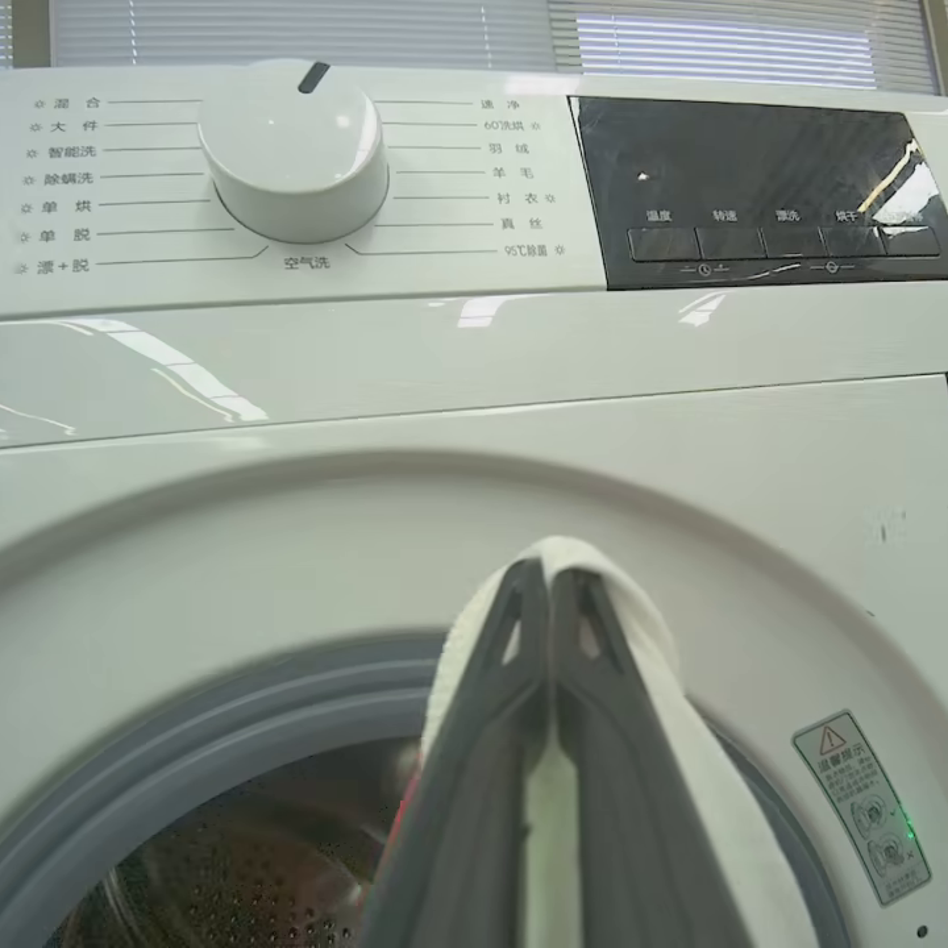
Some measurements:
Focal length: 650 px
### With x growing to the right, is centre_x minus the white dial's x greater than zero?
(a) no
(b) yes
(b)

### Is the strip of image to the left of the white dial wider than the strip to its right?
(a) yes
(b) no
(b)

